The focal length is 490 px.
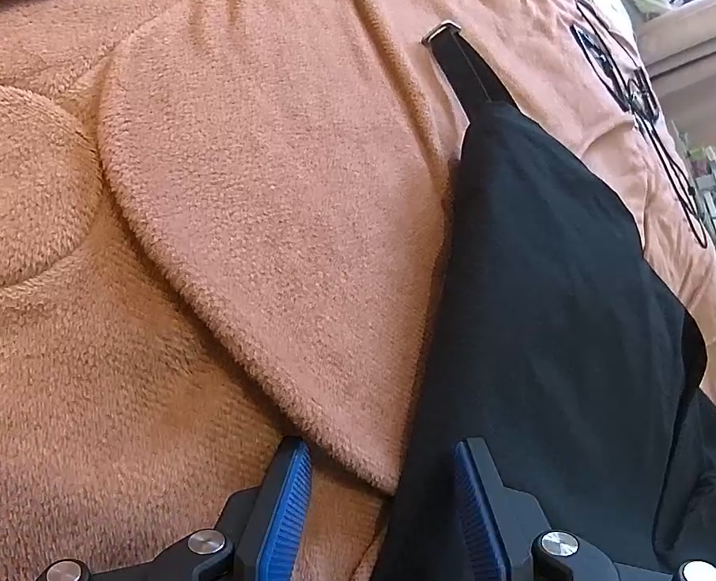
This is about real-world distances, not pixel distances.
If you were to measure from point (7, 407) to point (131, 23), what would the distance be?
4.18 inches

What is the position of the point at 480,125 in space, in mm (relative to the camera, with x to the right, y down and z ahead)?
(53, -73, 201)

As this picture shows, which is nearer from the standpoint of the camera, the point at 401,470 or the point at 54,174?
the point at 54,174

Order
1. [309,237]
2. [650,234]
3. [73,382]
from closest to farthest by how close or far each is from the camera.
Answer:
[73,382] < [309,237] < [650,234]

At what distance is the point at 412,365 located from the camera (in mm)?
148

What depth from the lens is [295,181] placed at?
13.8cm

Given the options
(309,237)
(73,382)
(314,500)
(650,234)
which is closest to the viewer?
(73,382)

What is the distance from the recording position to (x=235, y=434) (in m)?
0.104

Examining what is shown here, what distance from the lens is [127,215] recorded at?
99mm

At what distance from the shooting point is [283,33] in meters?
0.154

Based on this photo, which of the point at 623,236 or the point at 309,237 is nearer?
the point at 309,237

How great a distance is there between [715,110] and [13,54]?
5.674 feet

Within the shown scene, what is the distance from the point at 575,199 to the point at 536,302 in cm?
7.5

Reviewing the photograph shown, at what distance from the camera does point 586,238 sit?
20.5 cm

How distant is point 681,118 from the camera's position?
125.5cm

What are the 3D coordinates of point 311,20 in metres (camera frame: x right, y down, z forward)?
(-0.019, -0.105, 0.167)

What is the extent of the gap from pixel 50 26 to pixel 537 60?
12.99 inches

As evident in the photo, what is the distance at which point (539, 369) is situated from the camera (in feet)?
0.534

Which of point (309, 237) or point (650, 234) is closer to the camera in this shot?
point (309, 237)

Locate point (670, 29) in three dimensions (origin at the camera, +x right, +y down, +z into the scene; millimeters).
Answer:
(913, -798, 1065)

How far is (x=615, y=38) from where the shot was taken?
0.614 m

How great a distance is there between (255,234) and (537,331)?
4.18 inches

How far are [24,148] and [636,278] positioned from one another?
0.260 meters
